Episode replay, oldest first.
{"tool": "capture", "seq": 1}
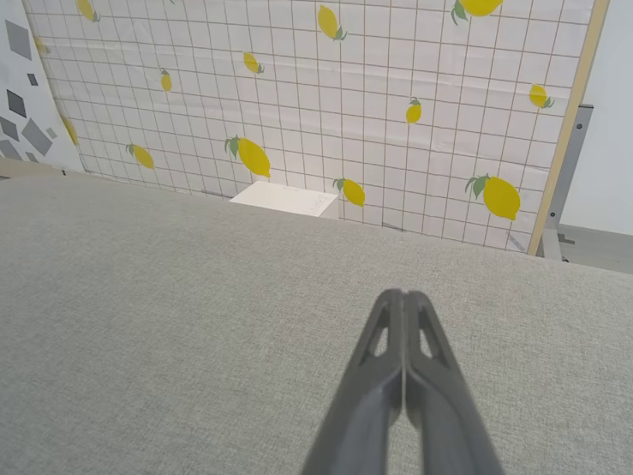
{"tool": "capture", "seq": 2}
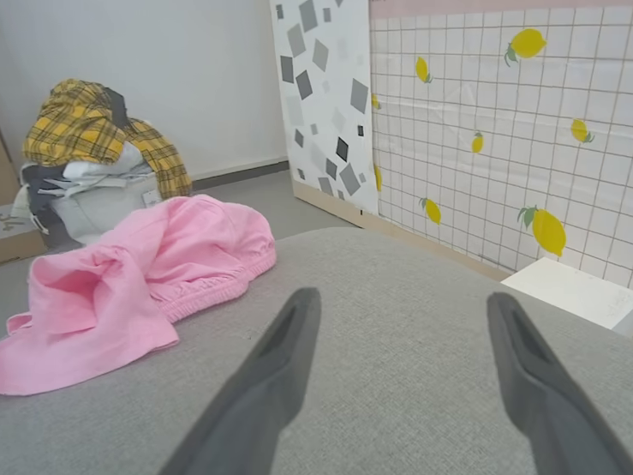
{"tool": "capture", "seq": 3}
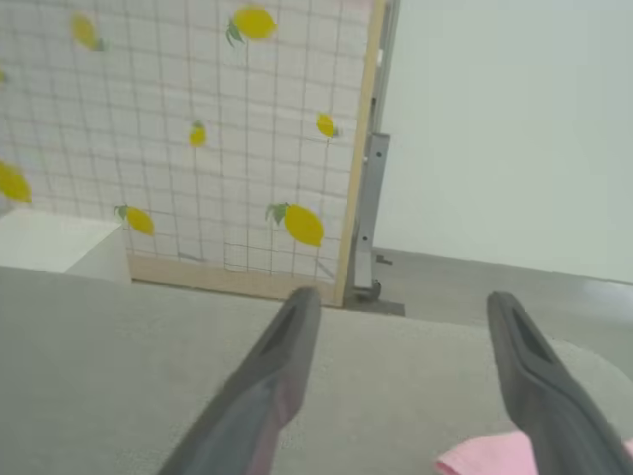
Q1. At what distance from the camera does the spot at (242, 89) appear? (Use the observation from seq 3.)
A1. approx. 30.4 inches

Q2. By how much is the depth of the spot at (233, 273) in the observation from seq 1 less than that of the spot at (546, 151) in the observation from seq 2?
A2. 15.4 inches

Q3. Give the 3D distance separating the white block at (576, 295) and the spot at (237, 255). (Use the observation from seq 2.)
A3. approx. 24.4 inches

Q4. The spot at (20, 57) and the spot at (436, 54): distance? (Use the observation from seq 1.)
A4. approx. 41.2 inches

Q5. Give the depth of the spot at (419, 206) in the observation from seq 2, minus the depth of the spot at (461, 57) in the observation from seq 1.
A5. 14.9 inches

